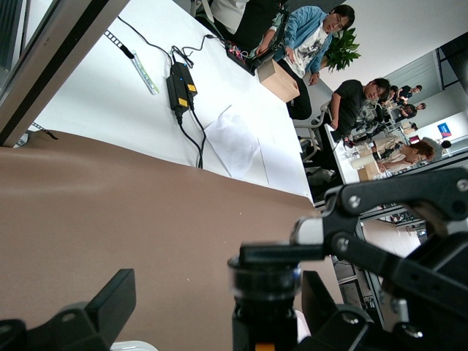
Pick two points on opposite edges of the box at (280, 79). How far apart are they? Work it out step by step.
True span ≈ 12.8 cm
Edge pixels: (269, 90), (287, 73)
Span in the image = sqrt((287 - 269)^2 + (90 - 73)^2) = 25 px
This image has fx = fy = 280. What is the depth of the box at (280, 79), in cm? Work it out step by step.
Distance from the camera = focal length * true span / span in the image = 280 * 12.8 / 25 = 143.4 cm
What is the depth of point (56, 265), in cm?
43.7
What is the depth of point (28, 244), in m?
0.419
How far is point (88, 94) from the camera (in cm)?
60.1
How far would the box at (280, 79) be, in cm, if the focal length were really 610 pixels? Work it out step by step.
Distance from the camera = focal length * true span / span in the image = 610 * 12.8 / 25 = 312.3 cm
